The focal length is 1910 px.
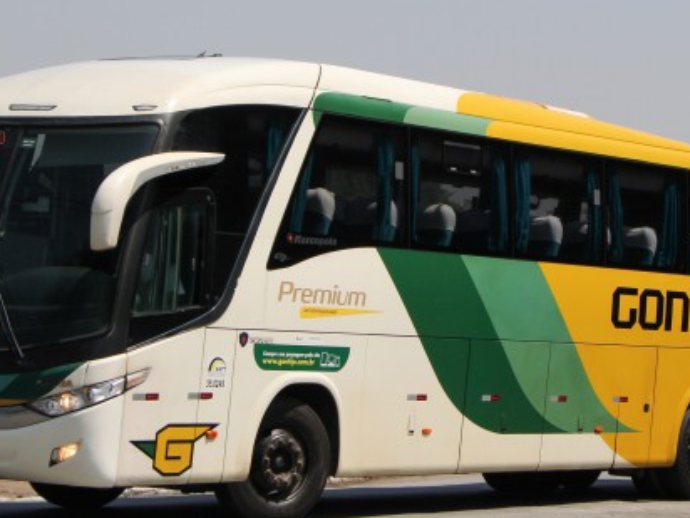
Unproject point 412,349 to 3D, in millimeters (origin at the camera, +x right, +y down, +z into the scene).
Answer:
(591, 788, 16658)

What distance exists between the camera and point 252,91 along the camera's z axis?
49.5 feet

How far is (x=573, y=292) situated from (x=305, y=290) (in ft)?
13.5

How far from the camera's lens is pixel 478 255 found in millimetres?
17387

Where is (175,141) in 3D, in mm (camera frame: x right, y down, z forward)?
(-1275, -880, 14313)

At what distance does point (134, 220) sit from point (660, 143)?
8.02 meters

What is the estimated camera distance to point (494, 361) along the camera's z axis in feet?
58.2

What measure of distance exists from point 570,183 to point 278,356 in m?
4.60

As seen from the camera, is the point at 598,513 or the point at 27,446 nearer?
the point at 27,446

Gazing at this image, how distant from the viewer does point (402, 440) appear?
16.6 meters

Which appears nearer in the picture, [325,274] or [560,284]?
[325,274]

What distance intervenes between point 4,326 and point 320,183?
9.90ft

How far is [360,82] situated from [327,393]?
2.66 m

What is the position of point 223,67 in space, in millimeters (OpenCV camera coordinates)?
(-962, -1512, 15094)

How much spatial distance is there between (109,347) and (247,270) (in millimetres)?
1548

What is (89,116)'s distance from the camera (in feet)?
47.3

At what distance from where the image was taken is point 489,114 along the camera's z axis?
58.3ft

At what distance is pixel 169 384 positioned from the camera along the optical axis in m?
14.2

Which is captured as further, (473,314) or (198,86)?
(473,314)

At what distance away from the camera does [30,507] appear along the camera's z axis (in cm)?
1732

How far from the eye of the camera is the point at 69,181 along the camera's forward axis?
14.2 metres
